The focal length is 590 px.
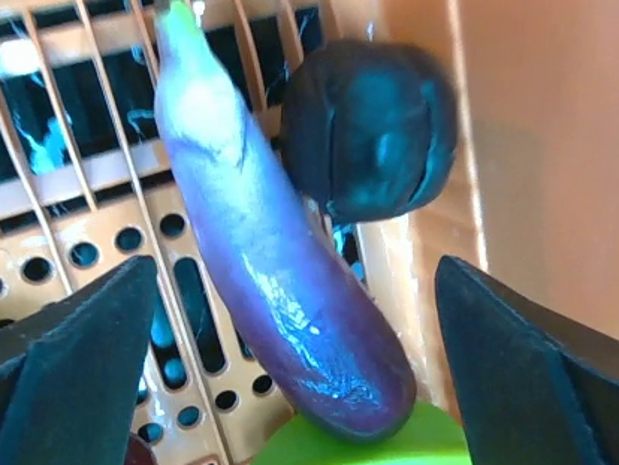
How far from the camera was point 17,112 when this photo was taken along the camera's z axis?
17.9 centimetres

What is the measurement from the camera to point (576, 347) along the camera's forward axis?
89 millimetres

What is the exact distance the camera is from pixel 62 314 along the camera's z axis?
0.104 m

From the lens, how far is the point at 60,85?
7.14 inches

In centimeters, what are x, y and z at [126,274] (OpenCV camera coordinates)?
(-4.1, 0.9, 13.0)

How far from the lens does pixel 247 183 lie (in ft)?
0.570

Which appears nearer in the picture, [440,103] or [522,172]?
[440,103]

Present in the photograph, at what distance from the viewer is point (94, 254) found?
0.670 ft

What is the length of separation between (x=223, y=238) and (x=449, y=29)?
118mm

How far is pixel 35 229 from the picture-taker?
19.2cm

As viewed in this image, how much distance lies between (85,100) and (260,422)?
0.477 feet

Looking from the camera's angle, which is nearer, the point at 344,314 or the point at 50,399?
the point at 50,399

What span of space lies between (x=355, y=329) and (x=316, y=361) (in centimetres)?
1.6

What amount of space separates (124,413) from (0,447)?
53 mm

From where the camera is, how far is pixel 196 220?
0.181 meters

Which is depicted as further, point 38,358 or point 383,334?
point 383,334

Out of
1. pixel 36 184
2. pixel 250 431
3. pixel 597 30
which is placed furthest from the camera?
pixel 250 431

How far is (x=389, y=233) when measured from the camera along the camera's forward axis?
0.825 ft

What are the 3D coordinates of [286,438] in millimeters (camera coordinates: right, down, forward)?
(-9, 79, 230)

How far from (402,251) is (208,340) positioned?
0.091m

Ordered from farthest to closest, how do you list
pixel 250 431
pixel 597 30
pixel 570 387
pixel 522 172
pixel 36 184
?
pixel 250 431 → pixel 522 172 → pixel 36 184 → pixel 597 30 → pixel 570 387

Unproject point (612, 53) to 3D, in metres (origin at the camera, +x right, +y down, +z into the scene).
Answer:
(0.087, -0.051, 0.165)

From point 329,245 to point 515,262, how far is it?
0.077 m
